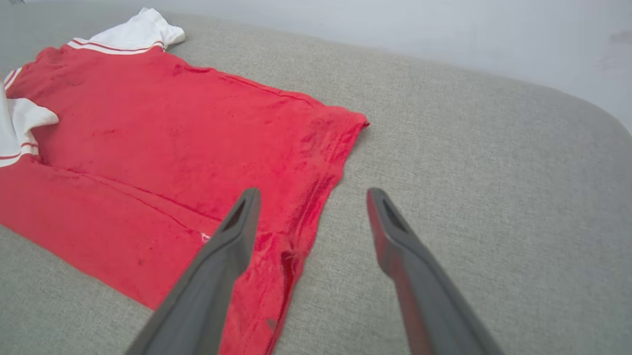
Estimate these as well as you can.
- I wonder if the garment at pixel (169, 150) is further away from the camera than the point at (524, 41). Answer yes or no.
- no
